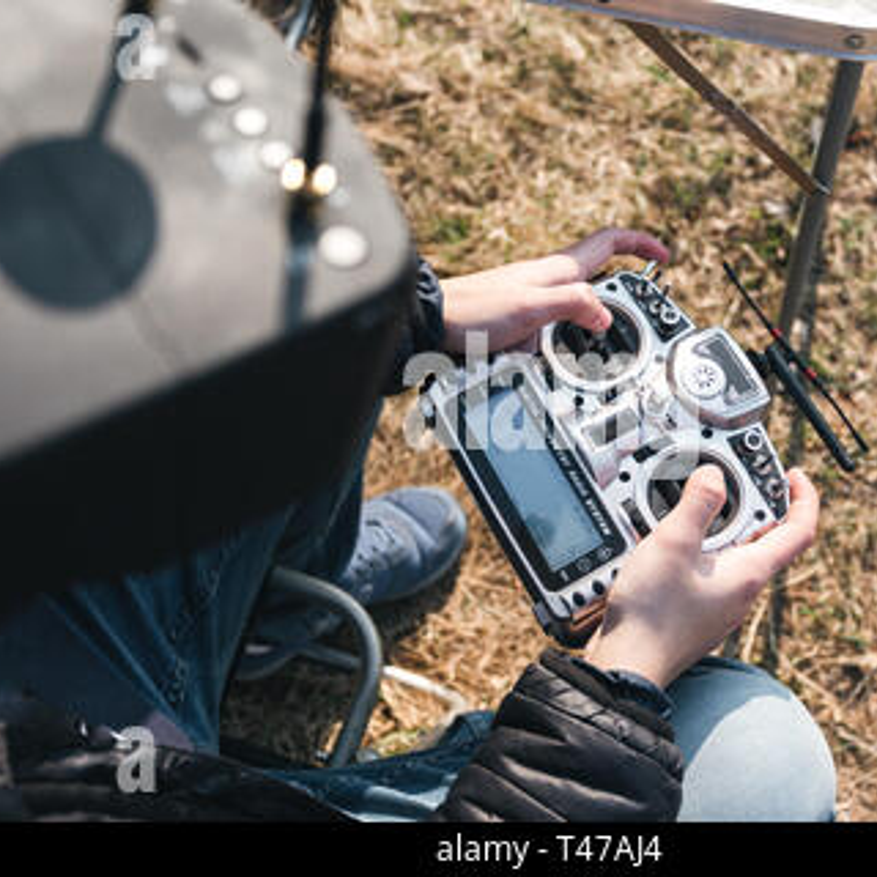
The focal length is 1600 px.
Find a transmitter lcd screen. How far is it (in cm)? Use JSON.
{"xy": [533, 478], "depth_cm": 98.2}
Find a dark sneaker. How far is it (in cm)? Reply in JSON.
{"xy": [371, 571], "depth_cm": 124.6}
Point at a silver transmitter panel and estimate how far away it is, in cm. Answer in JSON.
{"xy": [607, 445], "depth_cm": 98.2}
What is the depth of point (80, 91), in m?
0.666
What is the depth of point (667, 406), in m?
0.993
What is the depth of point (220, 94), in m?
0.682
